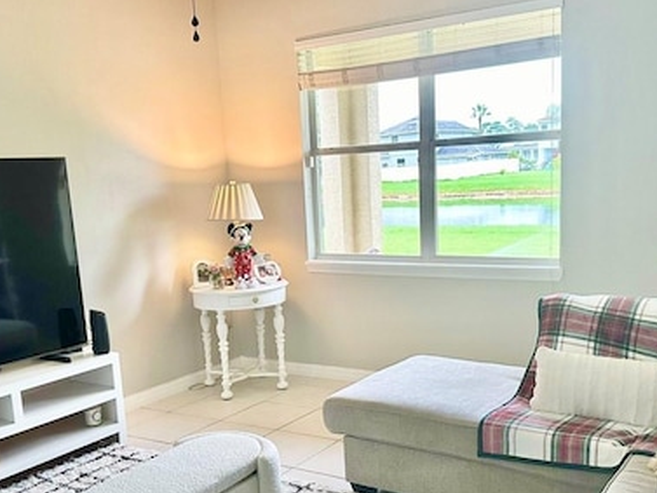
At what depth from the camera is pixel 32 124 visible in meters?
3.85

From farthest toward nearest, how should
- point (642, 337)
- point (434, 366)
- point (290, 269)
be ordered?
point (290, 269) → point (434, 366) → point (642, 337)

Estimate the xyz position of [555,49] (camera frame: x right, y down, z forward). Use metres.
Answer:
(1.18, -1.02, 3.87)

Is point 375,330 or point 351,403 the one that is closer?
point 351,403

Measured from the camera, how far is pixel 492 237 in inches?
165

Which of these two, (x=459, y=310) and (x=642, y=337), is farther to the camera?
(x=459, y=310)

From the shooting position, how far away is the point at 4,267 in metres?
3.45

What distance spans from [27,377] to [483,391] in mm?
2122

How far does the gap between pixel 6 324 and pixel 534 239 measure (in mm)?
2805

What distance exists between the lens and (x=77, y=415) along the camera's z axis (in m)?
3.88

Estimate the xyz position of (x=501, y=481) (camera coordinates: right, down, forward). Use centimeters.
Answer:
(64, 87, 261)

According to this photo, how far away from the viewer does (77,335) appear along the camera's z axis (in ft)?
12.4

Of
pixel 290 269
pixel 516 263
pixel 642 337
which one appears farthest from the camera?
pixel 290 269

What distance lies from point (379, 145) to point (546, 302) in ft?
6.20

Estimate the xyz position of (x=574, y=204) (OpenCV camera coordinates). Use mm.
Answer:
(1305, -217, 3882)

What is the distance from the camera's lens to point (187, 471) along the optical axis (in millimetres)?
2321

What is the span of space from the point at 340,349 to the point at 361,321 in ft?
0.87

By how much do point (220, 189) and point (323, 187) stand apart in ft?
2.24

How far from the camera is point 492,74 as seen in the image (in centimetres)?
411

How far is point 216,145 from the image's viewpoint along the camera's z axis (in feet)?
16.4

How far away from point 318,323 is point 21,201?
82.5 inches

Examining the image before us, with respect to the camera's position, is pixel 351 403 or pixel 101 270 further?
pixel 101 270

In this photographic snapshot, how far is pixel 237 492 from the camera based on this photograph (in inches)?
94.3
